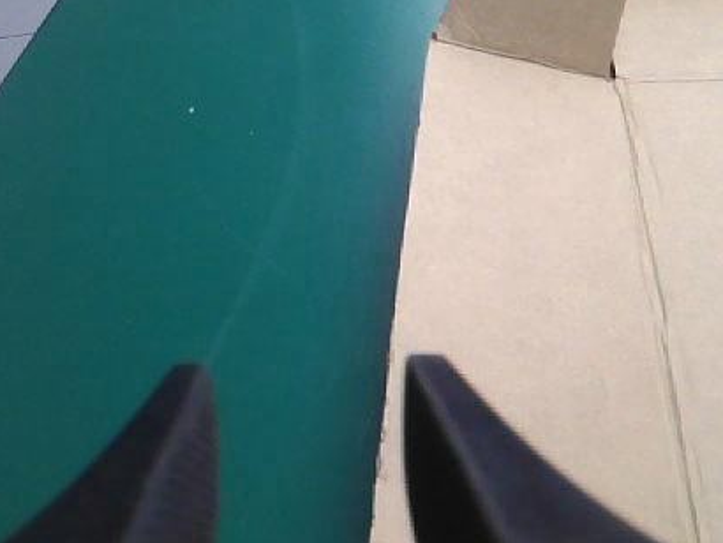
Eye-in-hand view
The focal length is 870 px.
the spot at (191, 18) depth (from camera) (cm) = 56.2
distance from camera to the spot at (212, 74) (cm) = 51.0
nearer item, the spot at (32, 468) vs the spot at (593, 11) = spot at (32, 468)
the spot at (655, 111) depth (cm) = 44.2
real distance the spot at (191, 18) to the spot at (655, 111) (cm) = 29.8
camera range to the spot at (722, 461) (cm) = 30.8
